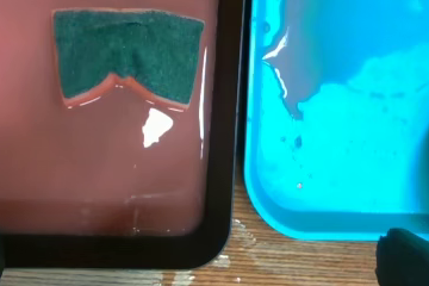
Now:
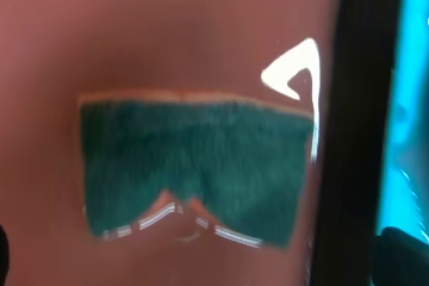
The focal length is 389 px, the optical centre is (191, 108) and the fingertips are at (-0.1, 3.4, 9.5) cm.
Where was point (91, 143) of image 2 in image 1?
[61, 36]
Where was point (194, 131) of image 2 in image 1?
[127, 26]
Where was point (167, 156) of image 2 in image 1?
[110, 41]
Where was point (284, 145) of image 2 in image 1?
[184, 37]
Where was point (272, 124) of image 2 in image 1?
[176, 24]
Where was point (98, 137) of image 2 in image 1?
[66, 32]
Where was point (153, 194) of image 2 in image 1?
[102, 67]
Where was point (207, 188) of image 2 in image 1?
[136, 61]
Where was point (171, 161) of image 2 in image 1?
[112, 44]
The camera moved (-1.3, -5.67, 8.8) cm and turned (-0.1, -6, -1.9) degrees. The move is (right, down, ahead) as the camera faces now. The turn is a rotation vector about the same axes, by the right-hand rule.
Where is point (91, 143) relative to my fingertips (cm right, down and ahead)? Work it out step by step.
In image 1: (61, 36)
Lens distortion: small
With the camera's turn undone = (61, 36) rotated by (0.1, 6, 1.9) degrees = (107, 34)
Parallax in y = 34 − 143 = -109 px
Pixels from centre = 34 − 108 = -74 px
Depth = (focal length × move down − pixels from centre × move ahead) ÷ parallax = (389 × (-5.67) − (-74) × 8.8) ÷ (-109) = (-2205.63 − (-651.2)) ÷ (-109) = -1554.43 ÷ (-109) = 14.3 cm
Right of the camera = (x − centre x) × depth ÷ focal length = (91 − 191) × 14.3 ÷ 389 = -3.7 cm
Down from the camera = (y − centre y) × depth ÷ focal length = (143 − 108) × 14.3 ÷ 389 = 1.3 cm
From the fingertips = (right, down, depth) − fingertips = (-3.7, 1.3, 14.3) − (-0.1, 3.4, 9.5) = (-3.6, -2.1, 4.8) cm
Would the fingertips close on that exact spot? no
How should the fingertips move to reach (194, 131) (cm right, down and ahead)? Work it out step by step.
In image 1: (127, 26)
Lens distortion: small
With the camera's turn undone = (127, 26) rotated by (0.1, 6, 1.9) degrees = (171, 25)
Parallax in y = 25 − 131 = -106 px
Pixels from centre = 25 − 108 = -83 px
Depth = (focal length × move down − pixels from centre × move ahead) ÷ parallax = (389 × (-5.67) − (-83) × 8.8) ÷ (-106) = (-2205.63 − (-730.4)) ÷ (-106) = -1475.23 ÷ (-106) = 13.9 cm
Right of the camera = (x − centre x) × depth ÷ focal length = (194 − 191) × 13.9 ÷ 389 = 0.1 cm
Down from the camera = (y − centre y) × depth ÷ focal length = (131 − 108) × 13.9 ÷ 389 = 0.8 cm
From the fingertips = (right, down, depth) − fingertips = (0.1, 0.8, 13.9) − (-0.1, 3.4, 9.5) = (0.2, -2.6, 4.4) cm
Would the fingertips close on that exact spot? no
